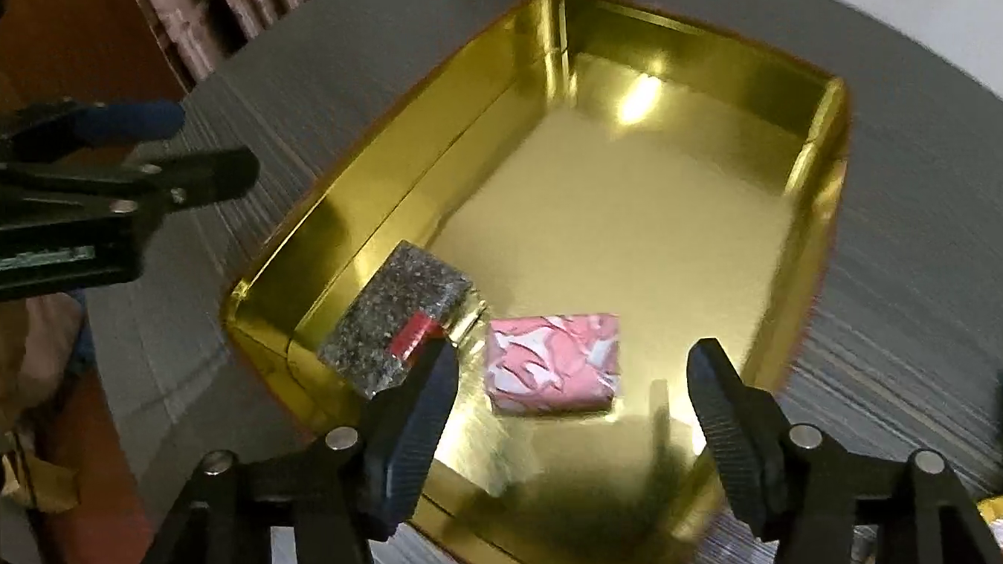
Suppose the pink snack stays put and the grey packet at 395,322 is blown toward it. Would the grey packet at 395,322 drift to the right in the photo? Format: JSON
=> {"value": "yes"}
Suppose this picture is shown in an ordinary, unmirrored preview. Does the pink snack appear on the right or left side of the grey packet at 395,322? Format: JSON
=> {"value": "right"}
